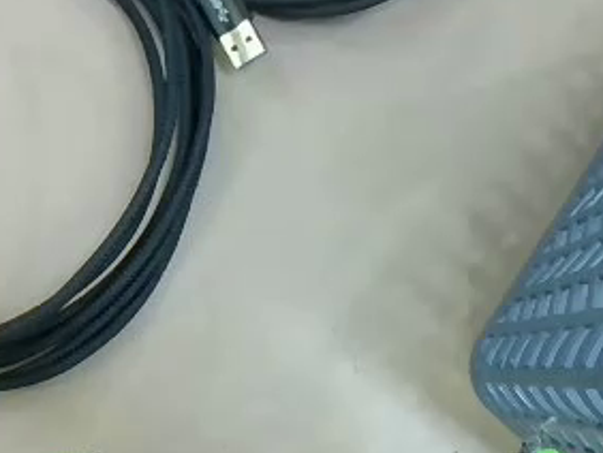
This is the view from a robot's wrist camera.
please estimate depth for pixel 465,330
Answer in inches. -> It's 10 inches away.
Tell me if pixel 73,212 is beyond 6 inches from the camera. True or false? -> true
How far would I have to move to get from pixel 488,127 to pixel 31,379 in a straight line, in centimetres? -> approx 18 centimetres
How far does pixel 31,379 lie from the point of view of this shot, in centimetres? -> Somewhere near 23 centimetres.
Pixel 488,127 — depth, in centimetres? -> The camera is 28 centimetres from pixel 488,127.
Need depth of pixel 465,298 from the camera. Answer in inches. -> Close to 11 inches.
